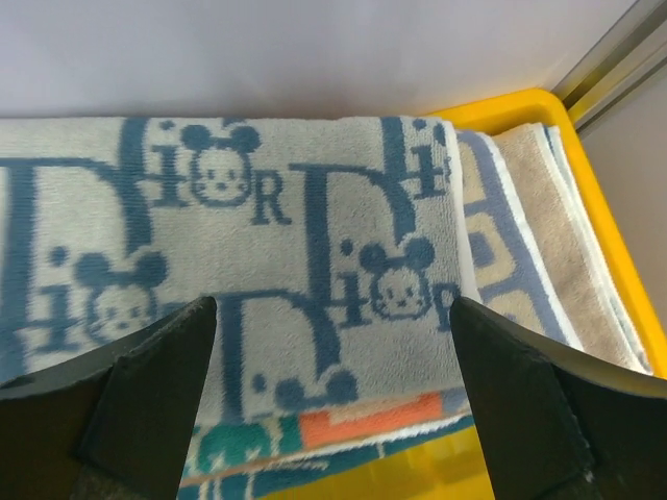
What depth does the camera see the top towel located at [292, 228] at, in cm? approximately 18.7cm
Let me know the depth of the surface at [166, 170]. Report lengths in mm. approximately 182mm
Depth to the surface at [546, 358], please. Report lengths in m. approximately 0.088m
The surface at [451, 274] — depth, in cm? approximately 19.0cm
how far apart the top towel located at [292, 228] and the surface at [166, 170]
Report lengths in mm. approximately 62mm
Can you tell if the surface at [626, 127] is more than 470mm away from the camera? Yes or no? no
